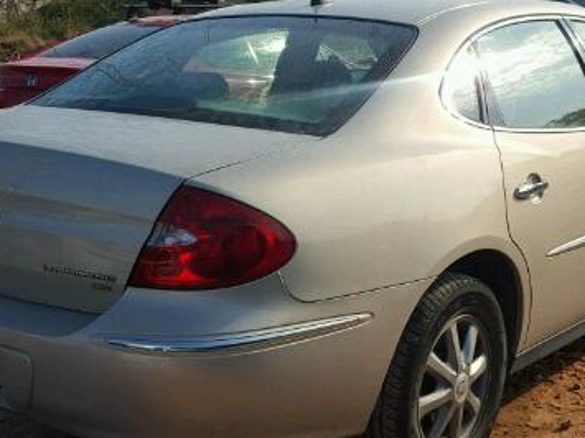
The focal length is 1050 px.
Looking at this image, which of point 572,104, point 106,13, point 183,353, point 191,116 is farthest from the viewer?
point 106,13

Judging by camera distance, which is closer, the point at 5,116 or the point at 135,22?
the point at 5,116

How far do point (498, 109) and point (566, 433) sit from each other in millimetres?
1266

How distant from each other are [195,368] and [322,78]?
4.06 feet

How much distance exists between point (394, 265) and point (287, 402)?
51cm

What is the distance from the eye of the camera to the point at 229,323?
8.80ft

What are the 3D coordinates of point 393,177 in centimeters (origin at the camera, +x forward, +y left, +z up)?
(308, -29, 12)

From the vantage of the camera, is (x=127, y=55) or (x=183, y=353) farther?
(x=127, y=55)

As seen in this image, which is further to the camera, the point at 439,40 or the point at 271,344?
the point at 439,40

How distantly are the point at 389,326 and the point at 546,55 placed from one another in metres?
1.57

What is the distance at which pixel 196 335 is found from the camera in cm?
266

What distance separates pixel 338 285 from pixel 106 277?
2.04ft

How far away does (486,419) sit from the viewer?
3554 mm

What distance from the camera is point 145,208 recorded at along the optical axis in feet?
9.01

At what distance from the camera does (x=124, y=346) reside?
2682mm

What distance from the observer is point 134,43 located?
426 cm

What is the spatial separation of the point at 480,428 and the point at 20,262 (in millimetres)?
1615

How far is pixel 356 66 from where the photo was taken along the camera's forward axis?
11.5 ft

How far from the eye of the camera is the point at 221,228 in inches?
107

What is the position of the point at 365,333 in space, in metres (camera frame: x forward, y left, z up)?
(2.93, -0.20, -0.32)

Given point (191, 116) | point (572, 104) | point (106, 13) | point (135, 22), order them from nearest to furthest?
point (191, 116) → point (572, 104) → point (135, 22) → point (106, 13)

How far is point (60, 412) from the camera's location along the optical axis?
2842mm

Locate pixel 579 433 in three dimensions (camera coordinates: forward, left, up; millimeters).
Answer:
(3909, -1085, -813)
